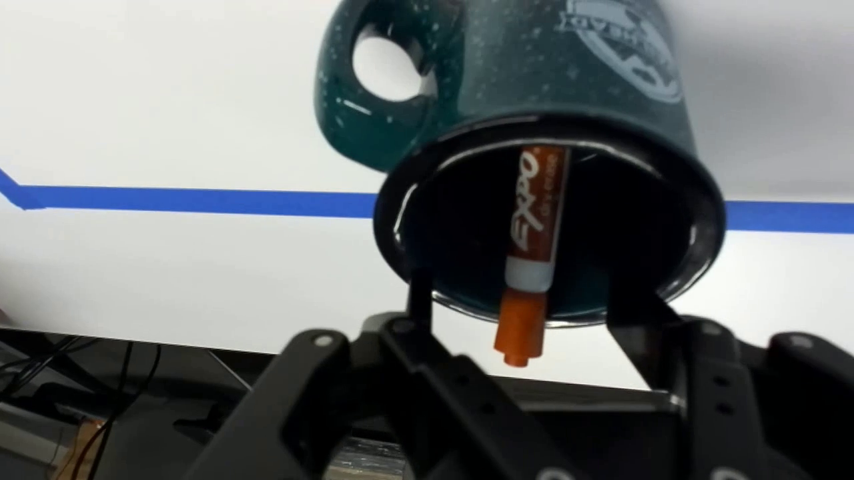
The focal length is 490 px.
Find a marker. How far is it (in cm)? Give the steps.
Position in the image: (534, 240)
Opposite edges: (509, 252), (556, 258)
Size in the image = √((556 - 509)² + (258 - 252)²) = 47 px
True size ≈ 1.6 cm
Depth = focal length · true size / size in the image = 490 · 1.6 / 47 = 16.7 cm
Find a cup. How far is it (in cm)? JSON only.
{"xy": [554, 80], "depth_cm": 11.8}
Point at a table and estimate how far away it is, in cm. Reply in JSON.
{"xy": [167, 141], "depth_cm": 28.0}
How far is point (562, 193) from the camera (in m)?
0.159
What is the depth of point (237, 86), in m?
0.239
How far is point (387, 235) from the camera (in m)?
0.152
